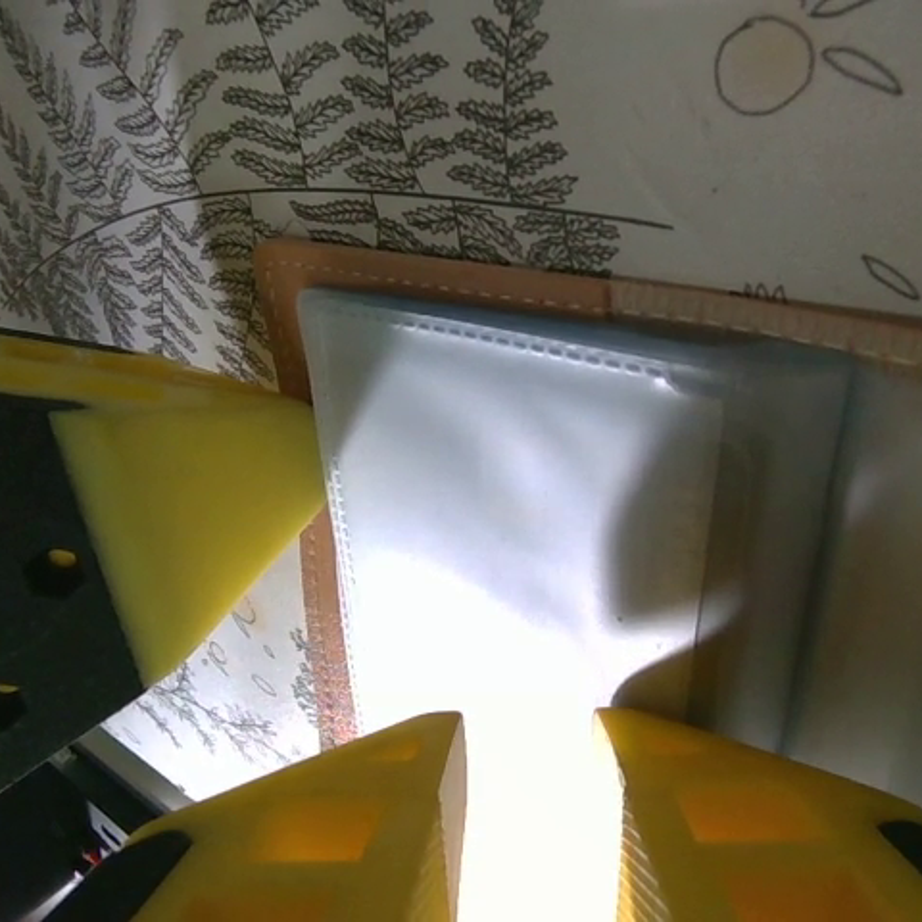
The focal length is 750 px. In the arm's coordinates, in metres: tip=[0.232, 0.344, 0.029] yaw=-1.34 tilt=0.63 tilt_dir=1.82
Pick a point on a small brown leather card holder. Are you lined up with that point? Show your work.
Small brown leather card holder: pixel (481, 289)
Where the gripper would land if lowered straight down: (569, 705)
Offset right in the image ~ -0.018 m
Offset up in the image ~ 0.051 m
Image right, in the arm's axes = (cos(yaw), sin(yaw)) = (cos(-1.34), sin(-1.34)) = (0.229, -0.973)
Image up, in the arm's axes = (-sin(yaw), cos(yaw)) = (0.973, 0.229)
Move = offset right * image right + offset up * image up = -0.018 * (0.229, -0.973) + 0.051 * (0.973, 0.229) = (0.046, 0.029) m
Goal = tip + move = (0.232, 0.344) + (0.046, 0.029) = (0.278, 0.373) m
Distance to move = sqrt(0.046**2 + 0.029**2) = 0.054 m
Lined up (within 0.02 m)? 0.054 >= 0.02, so no
